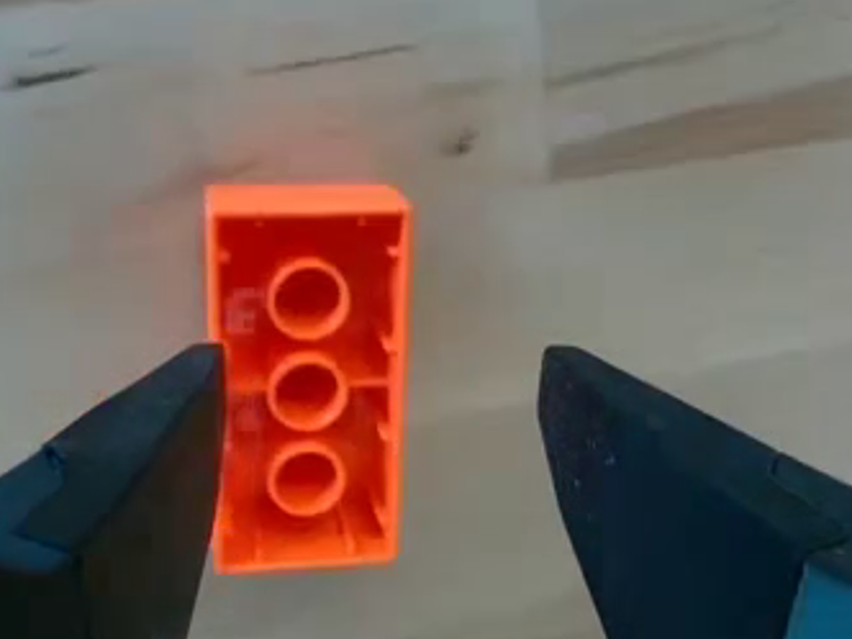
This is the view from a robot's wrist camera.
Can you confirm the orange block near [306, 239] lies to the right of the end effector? nope
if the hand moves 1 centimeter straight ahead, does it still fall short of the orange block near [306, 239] yep
